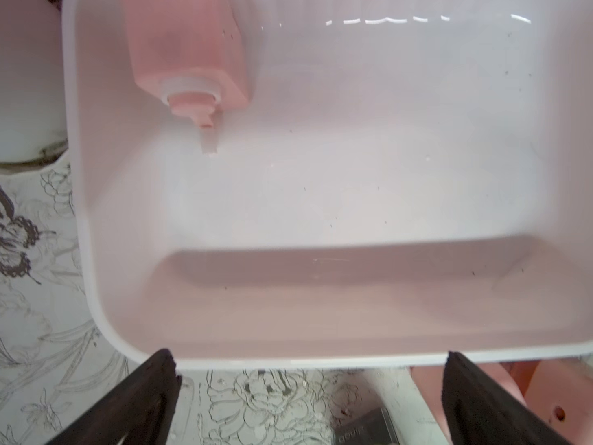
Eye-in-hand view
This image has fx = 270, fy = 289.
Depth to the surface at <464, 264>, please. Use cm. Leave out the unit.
22.6
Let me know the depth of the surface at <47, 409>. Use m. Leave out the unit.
0.266
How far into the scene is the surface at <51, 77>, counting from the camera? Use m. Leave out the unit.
0.198
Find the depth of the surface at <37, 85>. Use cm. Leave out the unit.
19.0
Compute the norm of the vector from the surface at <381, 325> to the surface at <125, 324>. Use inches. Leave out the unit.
6.9
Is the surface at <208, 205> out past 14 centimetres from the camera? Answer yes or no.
yes
